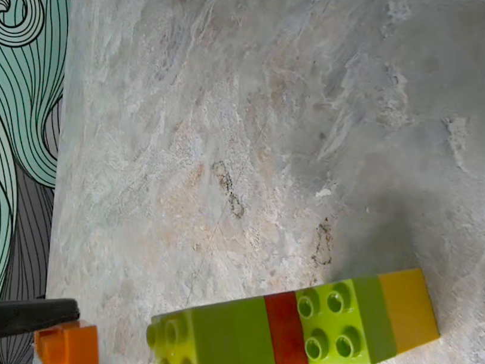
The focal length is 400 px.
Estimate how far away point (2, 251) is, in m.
0.722
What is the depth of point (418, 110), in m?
0.196
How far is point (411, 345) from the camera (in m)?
0.170
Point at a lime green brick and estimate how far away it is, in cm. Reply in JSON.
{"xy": [212, 346], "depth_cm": 15.1}
